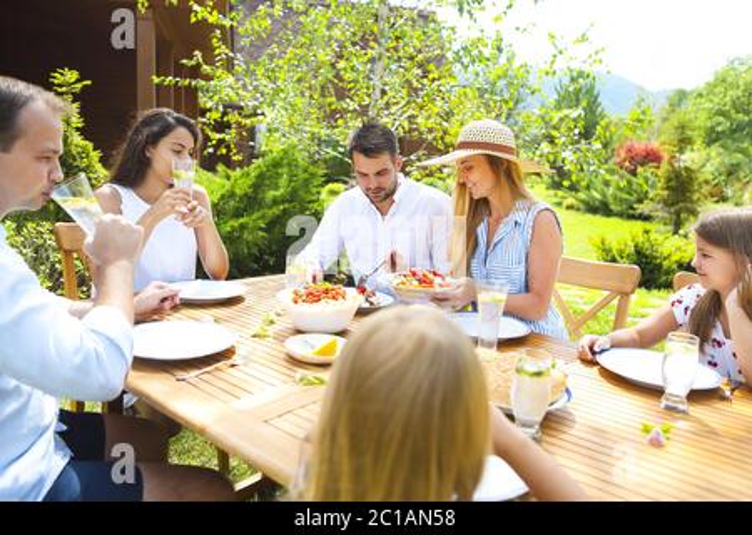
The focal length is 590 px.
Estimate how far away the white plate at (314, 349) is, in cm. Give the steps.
Edge pixels: (283, 344), (342, 348)
Actual span ≈ 19.2 cm
Span in pixels = sqrt((342 - 283)^2 + (348 - 344)^2) = 59 px
Depth = focal length * actual span / span in pixels = 590 * 19.2 / 59 = 192.0 cm
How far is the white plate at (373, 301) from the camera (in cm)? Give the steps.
Edge pixels: (356, 313), (394, 299)
Actual span ≈ 17.0 cm
Span in pixels = sqrt((394 - 356)^2 + (313 - 299)^2) = 40 px
Depth = focal length * actual span / span in pixels = 590 * 17.0 / 40 = 250.8 cm
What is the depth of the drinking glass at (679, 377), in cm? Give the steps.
Edge pixels: (686, 333), (671, 410)
Actual span ≈ 21.5 cm
Span in pixels = sqrt((686 - 671)^2 + (410 - 333)^2) = 78 px
Depth = focal length * actual span / span in pixels = 590 * 21.5 / 78 = 162.6 cm
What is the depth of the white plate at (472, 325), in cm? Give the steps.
Edge pixels: (456, 323), (529, 328)
Actual span ≈ 27.8 cm
Span in pixels = sqrt((529 - 456)^2 + (328 - 323)^2) = 73 px
Depth = focal length * actual span / span in pixels = 590 * 27.8 / 73 = 224.7 cm
